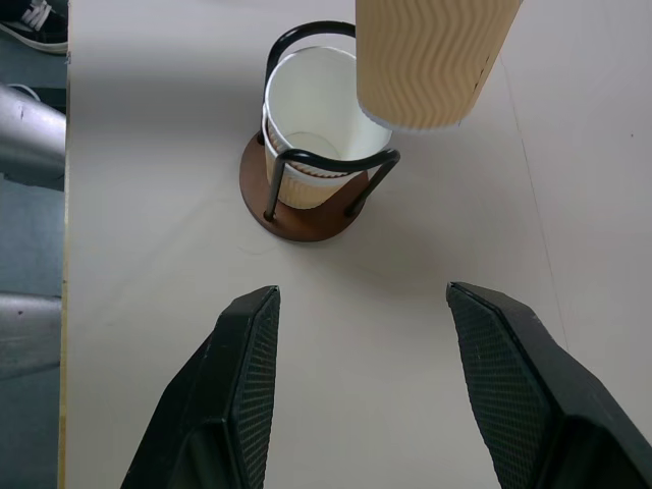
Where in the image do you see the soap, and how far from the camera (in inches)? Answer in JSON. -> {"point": null, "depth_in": null}
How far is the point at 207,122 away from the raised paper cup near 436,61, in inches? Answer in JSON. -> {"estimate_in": 8.3}
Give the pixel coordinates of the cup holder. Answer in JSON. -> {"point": [305, 205]}
